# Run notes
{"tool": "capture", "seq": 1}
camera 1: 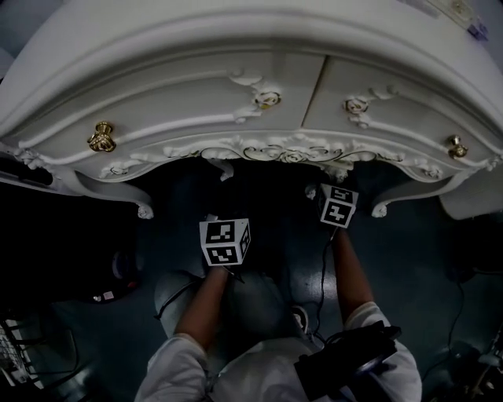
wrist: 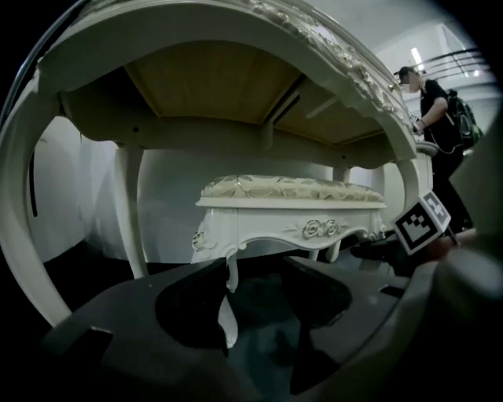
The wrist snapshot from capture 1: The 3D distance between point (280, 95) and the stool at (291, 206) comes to 24 cm.
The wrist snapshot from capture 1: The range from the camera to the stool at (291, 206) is 15 cm.
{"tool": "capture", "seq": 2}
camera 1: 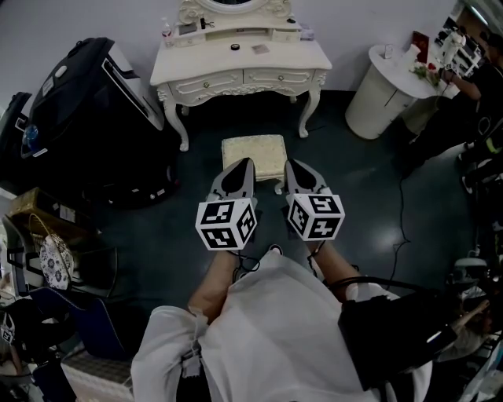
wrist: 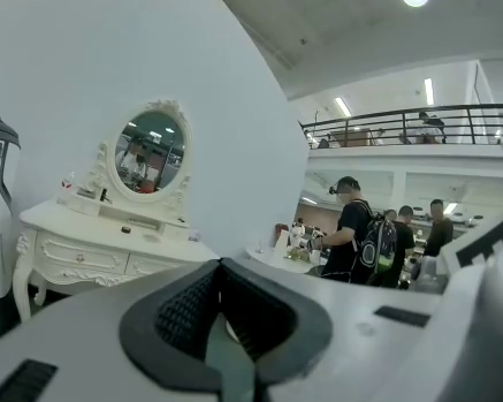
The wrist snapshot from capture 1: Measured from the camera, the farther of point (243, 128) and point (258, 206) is point (243, 128).
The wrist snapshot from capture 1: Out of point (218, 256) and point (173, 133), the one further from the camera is point (173, 133).
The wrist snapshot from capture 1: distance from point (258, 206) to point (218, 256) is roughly 8 cm
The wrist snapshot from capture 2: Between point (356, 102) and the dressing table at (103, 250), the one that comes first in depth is the dressing table at (103, 250).
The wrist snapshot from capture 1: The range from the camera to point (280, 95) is 20 cm.
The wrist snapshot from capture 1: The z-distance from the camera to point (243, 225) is 15 cm.
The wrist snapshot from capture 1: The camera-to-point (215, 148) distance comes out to 34 cm.
